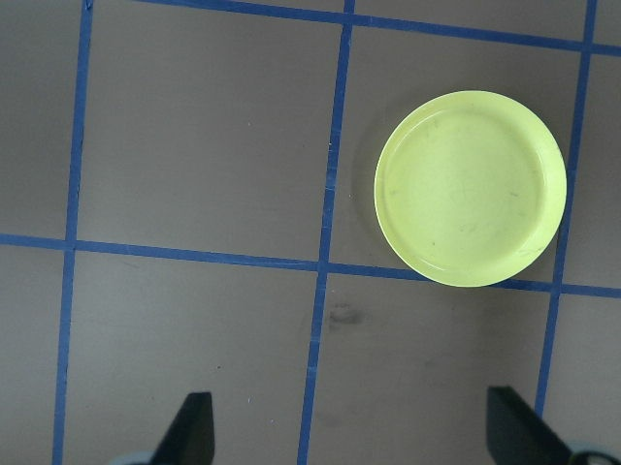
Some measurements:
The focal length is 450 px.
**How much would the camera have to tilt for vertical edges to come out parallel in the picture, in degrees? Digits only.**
85

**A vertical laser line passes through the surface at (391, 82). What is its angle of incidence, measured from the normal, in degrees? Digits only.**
0

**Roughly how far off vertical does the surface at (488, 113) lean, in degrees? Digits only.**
62

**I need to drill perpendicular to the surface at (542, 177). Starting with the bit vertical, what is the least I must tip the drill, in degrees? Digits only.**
22

